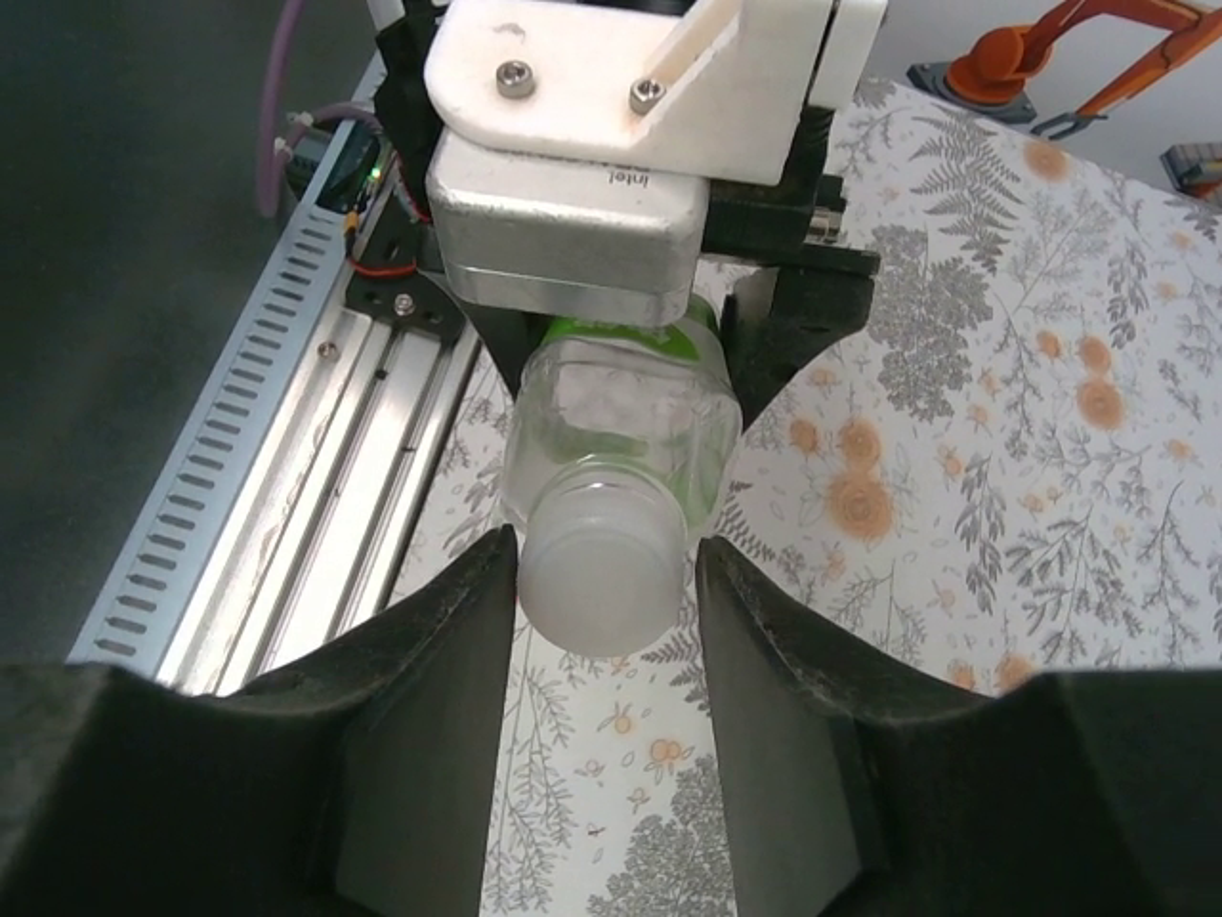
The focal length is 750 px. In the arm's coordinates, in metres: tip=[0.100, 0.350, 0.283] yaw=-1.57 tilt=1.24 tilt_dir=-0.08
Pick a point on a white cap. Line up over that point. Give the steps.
White cap: at (600, 572)
Going straight down, the gripper lands at: (606, 552)
Gap right in the picture ≈ -0.003 m
Gap up in the picture ≈ -0.006 m
Picture right, in the arm's axes = (cos(yaw), sin(yaw)) = (cos(-1.57), sin(-1.57)) = (0.001, -1.000)
Picture up, in the arm's axes = (-sin(yaw), cos(yaw)) = (1.000, 0.001)
Move = gap right × picture right + gap up × picture up = -0.003 × (0.001, -1.000) + (-0.006) × (1.000, 0.001) = (-0.006, 0.003) m
Goal = tip + move = (0.100, 0.350) + (-0.006, 0.003) = (0.094, 0.353) m
Distance to move = √((-0.006)² + 0.003²) = 0.007 m
Lined up before the move (within 0.02 m)? 0.007 < 0.02, so yes
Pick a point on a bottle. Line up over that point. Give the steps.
Bottle: at (625, 430)
Going straight down, the gripper lands at: (606, 552)
Gap right in the picture ≈ 0.006 m
Gap up in the picture ≈ 0.030 m
Picture right, in the arm's axes = (cos(yaw), sin(yaw)) = (cos(-1.57), sin(-1.57)) = (0.001, -1.000)
Picture up, in the arm's axes = (-sin(yaw), cos(yaw)) = (1.000, 0.001)
Move = gap right × picture right + gap up × picture up = 0.006 × (0.001, -1.000) + 0.030 × (1.000, 0.001) = (0.030, -0.006) m
Goal = tip + move = (0.100, 0.350) + (0.030, -0.006) = (0.130, 0.344) m
Distance to move = √(0.030² + (-0.006)²) = 0.031 m
Lined up before the move (within 0.02 m)? 0.031 ≥ 0.02, so no
